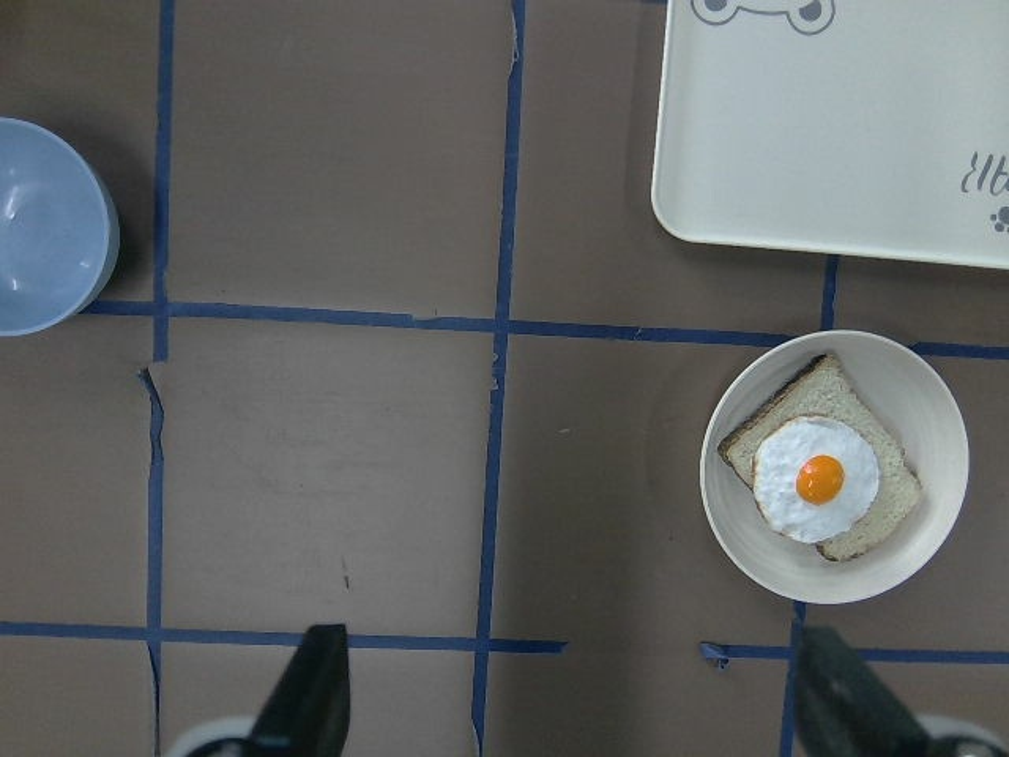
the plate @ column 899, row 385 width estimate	0.198 m
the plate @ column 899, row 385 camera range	0.533 m
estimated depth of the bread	0.525 m
